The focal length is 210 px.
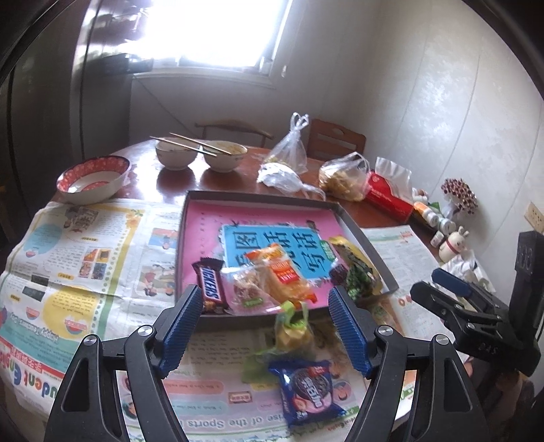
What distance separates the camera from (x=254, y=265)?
248mm

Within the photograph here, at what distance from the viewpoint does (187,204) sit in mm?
327

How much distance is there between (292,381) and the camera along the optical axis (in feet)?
0.51

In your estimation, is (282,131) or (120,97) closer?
(120,97)

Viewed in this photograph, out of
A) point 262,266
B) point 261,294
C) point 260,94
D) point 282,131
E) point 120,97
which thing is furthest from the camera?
point 282,131

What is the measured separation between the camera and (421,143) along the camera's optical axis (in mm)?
812

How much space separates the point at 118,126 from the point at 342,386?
135.5 cm

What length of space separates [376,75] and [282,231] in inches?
57.64

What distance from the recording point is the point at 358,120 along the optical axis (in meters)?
1.25

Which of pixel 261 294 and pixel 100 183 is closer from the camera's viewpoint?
pixel 261 294

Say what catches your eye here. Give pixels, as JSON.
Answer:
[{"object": "newspaper", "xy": [217, 423]}]

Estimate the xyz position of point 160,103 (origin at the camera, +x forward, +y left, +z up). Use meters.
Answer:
(0.982, 0.652, 0.788)

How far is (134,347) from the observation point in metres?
0.06

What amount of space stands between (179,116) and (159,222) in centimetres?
111.0

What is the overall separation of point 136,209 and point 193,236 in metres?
0.14

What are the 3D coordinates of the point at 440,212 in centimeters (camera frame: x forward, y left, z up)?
(64.5, -70.9, 8.4)

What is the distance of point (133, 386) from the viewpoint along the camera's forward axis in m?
0.04

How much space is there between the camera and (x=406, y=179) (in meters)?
0.52
